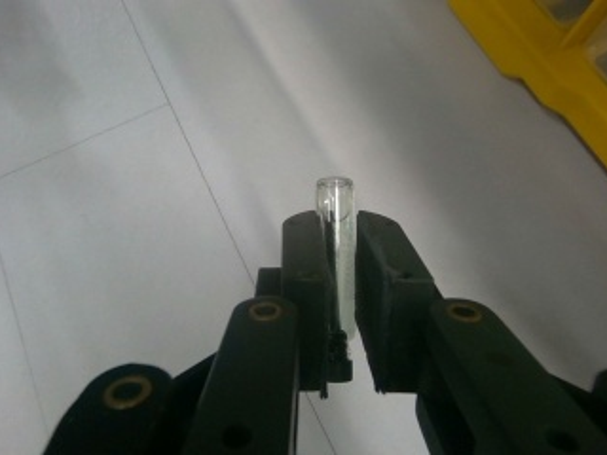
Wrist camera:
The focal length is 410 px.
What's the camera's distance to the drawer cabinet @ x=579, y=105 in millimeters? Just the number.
167
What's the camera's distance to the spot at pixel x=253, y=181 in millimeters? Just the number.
181
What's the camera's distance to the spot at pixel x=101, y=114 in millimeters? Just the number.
194
